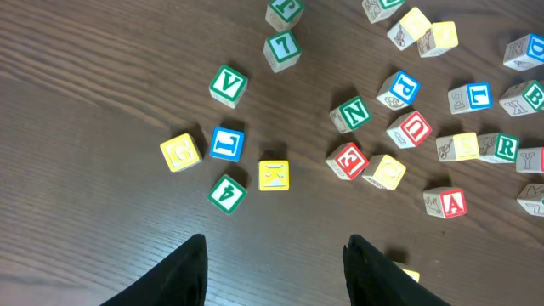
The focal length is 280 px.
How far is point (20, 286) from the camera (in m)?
0.273
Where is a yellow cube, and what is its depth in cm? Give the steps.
Pixel: (180, 151)
Opposite edges: (174, 137), (187, 168)
Span in the image = √((187 - 174)² + (168 - 137)²) = 34 px
Real span ≈ 3.3 cm
Distance from the camera = focal length · real span / span in the image = 280 · 3.3 / 34 = 27.2 cm
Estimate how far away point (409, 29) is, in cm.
31.4
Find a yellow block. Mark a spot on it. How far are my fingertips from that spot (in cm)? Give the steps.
Where the fingertips would meet: at (271, 251), depth ≈ 9.5 cm
Yellow block: at (273, 168), depth ≈ 28.3 cm
Ahead = object depth - fingertip depth = 28.3 - 9.5 = 18.8 cm
Right of the fingertips ≈ 0.0 cm
Down from the fingertips ≈ -1.8 cm
Straight-line distance = √(ahead² + right² + down²) = √(18.8² + 0.0² + (-1.8)²) = 18.9 cm
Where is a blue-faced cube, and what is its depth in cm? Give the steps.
Pixel: (397, 93)
Opposite edges: (388, 107), (409, 76)
Span in the image = √((409 - 388)² + (107 - 76)²) = 37 px
Real span ≈ 4.0 cm
Distance from the camera = focal length · real span / span in the image = 280 · 4.0 / 37 = 30.3 cm
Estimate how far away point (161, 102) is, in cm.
30.2
